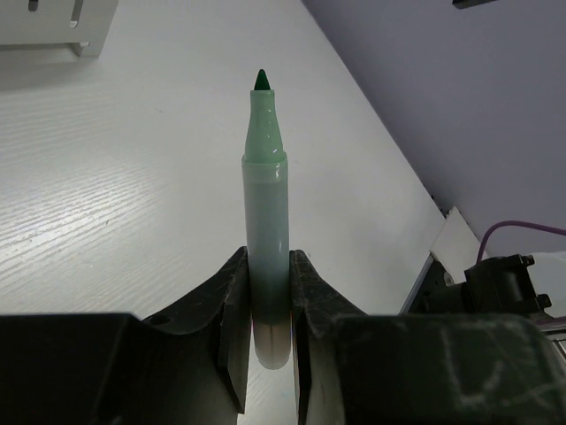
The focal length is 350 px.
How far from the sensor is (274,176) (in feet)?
0.337

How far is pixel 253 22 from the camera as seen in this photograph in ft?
1.676

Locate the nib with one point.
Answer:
(263, 82)

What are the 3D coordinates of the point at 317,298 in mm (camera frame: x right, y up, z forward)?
(8, -21, 90)

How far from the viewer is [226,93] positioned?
410 mm

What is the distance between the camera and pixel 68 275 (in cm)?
23.5

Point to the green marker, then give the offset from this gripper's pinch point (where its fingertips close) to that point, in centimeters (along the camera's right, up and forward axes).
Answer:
(265, 177), offset (0.0, 2.8, -4.7)

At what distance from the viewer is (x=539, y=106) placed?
0.559 metres

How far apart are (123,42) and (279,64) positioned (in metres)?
0.233

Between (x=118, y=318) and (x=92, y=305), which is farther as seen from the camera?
(x=92, y=305)

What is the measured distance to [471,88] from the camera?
601 mm

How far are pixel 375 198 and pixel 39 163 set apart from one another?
16.61 inches

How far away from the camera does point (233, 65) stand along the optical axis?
0.440 metres

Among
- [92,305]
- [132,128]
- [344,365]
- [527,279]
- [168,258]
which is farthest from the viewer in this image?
[527,279]

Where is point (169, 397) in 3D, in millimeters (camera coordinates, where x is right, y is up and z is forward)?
(-14, -22, 42)

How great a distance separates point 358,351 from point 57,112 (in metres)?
0.322

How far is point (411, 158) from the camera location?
2.326 ft

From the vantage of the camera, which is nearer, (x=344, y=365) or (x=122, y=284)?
(x=344, y=365)
